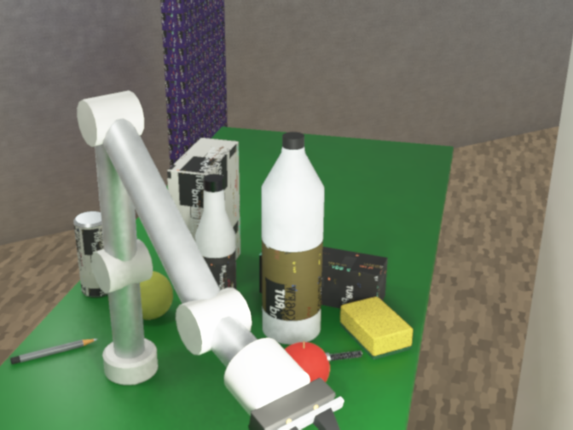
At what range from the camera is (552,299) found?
5.467 feet

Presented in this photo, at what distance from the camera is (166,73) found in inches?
101.41

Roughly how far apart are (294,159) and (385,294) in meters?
0.34

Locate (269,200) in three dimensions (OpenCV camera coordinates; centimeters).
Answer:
(-2.4, -1.9, 114.6)

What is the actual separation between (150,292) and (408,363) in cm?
39.5

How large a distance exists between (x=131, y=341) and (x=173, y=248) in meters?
0.26

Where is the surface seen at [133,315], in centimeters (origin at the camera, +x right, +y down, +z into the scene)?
(-20.5, 13.4, 110.7)

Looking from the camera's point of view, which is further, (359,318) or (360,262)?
(360,262)

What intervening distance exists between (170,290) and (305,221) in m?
0.26

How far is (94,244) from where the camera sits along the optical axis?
1.30m

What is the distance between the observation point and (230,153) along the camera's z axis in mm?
1358

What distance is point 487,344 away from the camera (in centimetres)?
288.5

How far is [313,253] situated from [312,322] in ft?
0.38

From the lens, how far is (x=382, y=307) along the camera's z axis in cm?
125.6

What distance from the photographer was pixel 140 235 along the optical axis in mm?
1547

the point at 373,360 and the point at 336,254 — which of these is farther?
the point at 336,254

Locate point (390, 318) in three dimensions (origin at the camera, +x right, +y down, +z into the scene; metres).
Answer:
(0.154, 0.152, 1.228)

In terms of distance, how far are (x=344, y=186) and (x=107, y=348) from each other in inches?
29.52

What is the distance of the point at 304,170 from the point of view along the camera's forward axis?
1.14 metres

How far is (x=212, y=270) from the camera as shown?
4.059 ft
